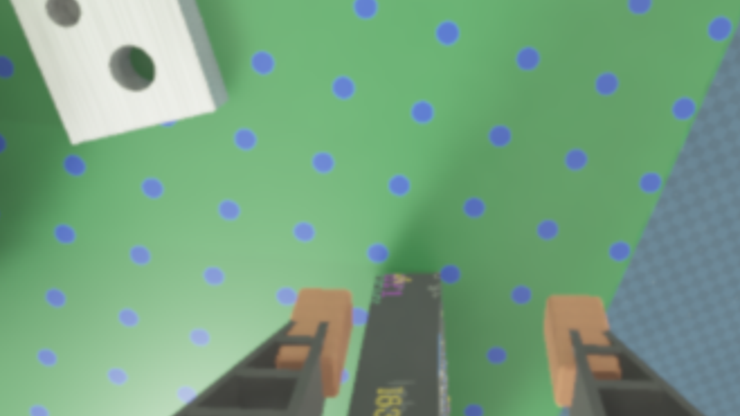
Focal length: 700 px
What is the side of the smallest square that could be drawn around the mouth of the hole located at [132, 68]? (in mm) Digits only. 12
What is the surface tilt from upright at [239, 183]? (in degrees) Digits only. 90
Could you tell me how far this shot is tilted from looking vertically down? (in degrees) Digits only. 23
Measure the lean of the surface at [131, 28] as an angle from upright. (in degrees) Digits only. 90
